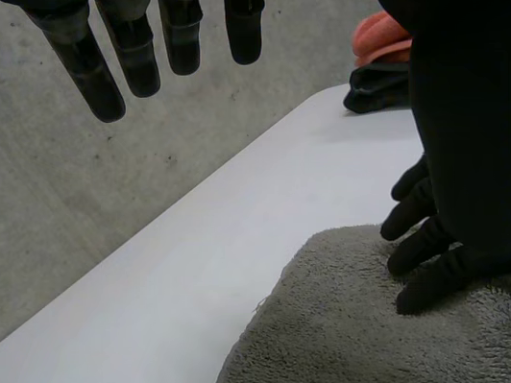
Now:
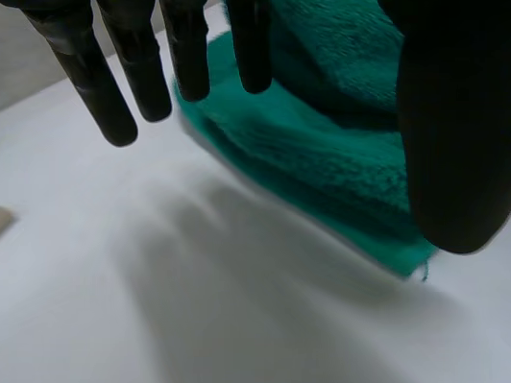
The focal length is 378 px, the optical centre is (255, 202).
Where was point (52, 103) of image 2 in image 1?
[62, 332]
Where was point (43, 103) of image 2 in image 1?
[52, 330]
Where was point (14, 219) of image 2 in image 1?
out of view
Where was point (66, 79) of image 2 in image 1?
[71, 287]
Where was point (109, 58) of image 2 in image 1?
[111, 256]
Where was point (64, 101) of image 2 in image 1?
[75, 331]
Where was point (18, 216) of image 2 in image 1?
out of view
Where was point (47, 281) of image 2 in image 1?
out of view
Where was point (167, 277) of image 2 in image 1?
out of view
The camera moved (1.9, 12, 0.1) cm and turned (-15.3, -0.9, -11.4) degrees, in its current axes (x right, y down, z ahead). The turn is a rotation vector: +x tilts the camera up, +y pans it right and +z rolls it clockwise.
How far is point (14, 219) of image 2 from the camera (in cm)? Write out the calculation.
Same point in image 1: out of view, so can't triangulate
Depth by eye ≈ 27.1 cm
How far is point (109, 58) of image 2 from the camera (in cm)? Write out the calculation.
Same point in image 1: (111, 256)
Lens distortion: small
Without the rotation = (111, 256) rotated by (15.3, 0.9, 11.4) degrees = (119, 126)
Disparity in y = 126 − 58 = 68 px
Pixels from centre = 126 − 202 = -76 px
Depth = (focal length × move down − pixels from centre × move ahead) / disparity = (378 × 12 − (-76) × 0.1) / 68 = (4536 − (-7.6)) / 68 = 4543.6 / 68 = 66.8 cm
